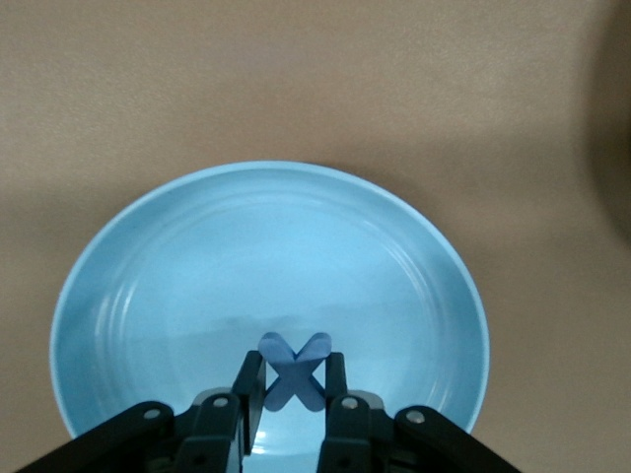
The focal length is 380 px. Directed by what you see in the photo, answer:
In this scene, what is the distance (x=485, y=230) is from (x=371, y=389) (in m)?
0.101

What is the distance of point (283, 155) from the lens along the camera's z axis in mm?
174

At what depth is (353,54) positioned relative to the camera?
16.4 centimetres

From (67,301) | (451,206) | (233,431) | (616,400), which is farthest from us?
(616,400)

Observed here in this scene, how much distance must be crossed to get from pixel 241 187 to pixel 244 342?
0.260ft

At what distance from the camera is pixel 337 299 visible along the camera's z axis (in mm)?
187

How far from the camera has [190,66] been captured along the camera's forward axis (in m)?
0.162

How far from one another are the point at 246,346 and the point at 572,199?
0.576 ft

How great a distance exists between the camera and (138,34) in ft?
0.520

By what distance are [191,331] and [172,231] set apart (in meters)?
0.053

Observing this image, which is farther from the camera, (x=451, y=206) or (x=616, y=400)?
(x=616, y=400)

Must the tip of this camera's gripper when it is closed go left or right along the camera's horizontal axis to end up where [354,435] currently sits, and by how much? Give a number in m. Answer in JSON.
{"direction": "right", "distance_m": 0.020}

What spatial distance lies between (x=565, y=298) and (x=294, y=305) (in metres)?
0.141

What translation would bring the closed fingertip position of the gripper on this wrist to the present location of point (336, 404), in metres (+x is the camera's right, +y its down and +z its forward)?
(0.016, -0.012, -0.047)

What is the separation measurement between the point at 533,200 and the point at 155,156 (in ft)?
0.588

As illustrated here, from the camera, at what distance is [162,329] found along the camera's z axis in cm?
18.8

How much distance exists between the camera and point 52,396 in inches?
7.90

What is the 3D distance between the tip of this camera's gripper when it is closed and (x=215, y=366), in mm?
51

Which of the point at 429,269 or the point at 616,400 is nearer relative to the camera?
the point at 429,269

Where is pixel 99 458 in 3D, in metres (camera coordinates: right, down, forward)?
(-0.053, 0.052, 0.091)

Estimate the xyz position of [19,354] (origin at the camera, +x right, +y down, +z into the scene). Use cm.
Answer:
(-15.3, 5.8, 19.4)

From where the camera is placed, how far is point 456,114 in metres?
0.172

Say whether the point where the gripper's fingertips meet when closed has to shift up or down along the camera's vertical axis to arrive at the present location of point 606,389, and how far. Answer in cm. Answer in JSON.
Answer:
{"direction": "down", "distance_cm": 2.2}

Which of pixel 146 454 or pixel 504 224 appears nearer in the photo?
pixel 146 454

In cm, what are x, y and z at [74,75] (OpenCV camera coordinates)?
(-10.4, -7.1, 16.1)

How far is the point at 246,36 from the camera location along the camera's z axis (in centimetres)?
16.1

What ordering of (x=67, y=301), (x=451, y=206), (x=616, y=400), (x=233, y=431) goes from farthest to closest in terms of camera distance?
(x=616, y=400) > (x=451, y=206) > (x=67, y=301) > (x=233, y=431)
